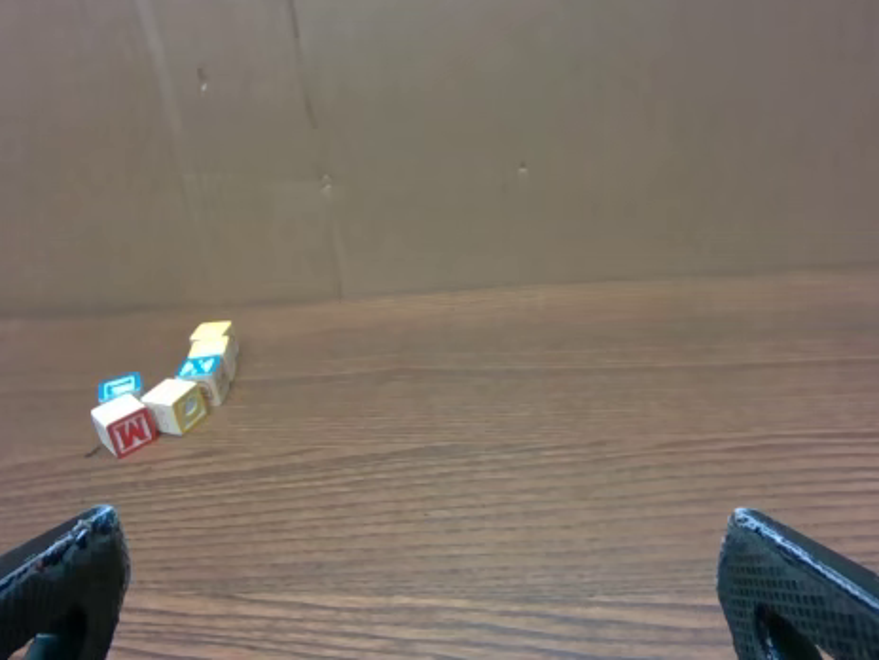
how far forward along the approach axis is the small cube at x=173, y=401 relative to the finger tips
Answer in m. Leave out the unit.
0.307
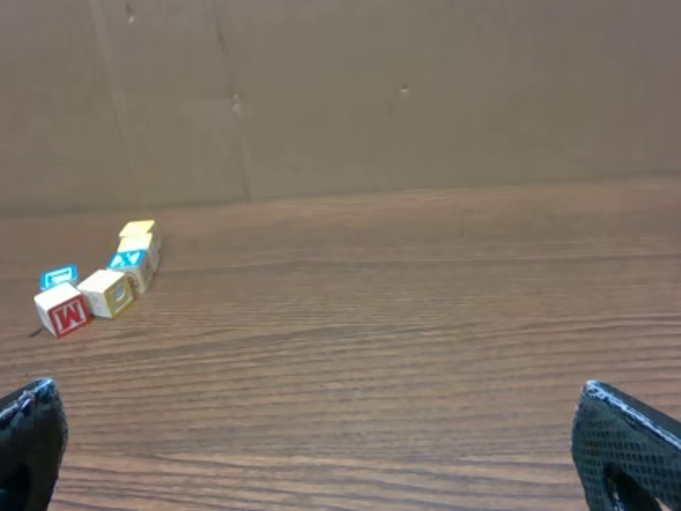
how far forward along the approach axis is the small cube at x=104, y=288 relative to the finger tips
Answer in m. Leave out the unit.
0.307
